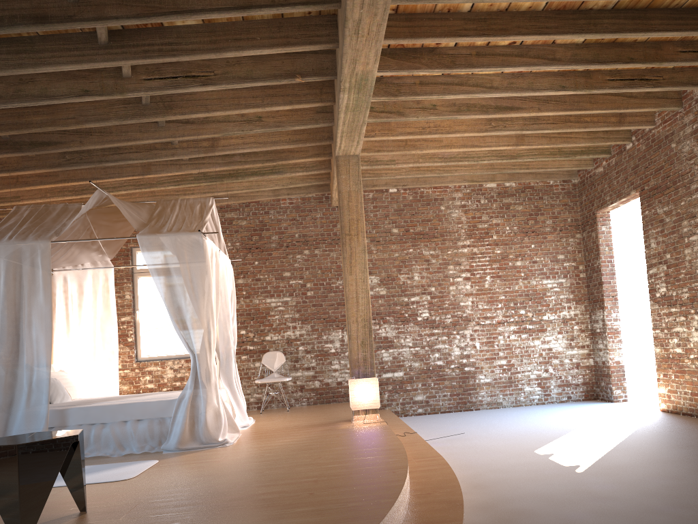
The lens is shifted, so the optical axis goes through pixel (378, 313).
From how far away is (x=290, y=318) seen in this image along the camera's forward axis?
9.52m

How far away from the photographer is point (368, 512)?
308 centimetres

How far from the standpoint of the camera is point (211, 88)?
548 centimetres

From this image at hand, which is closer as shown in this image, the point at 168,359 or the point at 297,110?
the point at 297,110

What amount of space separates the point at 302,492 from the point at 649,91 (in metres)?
6.26

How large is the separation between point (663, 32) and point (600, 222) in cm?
447

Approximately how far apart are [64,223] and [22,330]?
120cm

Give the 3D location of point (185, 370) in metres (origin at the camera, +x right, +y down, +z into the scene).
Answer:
(-2.99, 0.87, 9.32)

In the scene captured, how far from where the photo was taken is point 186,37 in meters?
4.87

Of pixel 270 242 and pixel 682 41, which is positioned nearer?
pixel 682 41

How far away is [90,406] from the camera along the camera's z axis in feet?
19.1

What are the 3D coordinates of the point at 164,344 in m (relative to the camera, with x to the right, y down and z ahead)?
(-3.35, 0.47, 9.40)

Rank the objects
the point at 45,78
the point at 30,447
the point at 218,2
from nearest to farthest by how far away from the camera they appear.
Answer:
the point at 30,447
the point at 218,2
the point at 45,78

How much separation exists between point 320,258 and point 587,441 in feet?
16.7

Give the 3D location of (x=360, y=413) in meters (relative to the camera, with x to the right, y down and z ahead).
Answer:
(-0.21, 1.15, 6.93)

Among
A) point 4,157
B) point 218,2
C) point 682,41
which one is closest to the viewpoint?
point 218,2

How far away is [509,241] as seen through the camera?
9.94 meters

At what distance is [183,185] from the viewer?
326 inches

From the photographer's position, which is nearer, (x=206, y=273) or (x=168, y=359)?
(x=206, y=273)

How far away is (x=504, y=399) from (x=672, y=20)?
237 inches

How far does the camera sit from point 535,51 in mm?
5766

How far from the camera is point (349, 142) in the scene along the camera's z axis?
21.9 feet

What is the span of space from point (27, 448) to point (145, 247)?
317 centimetres
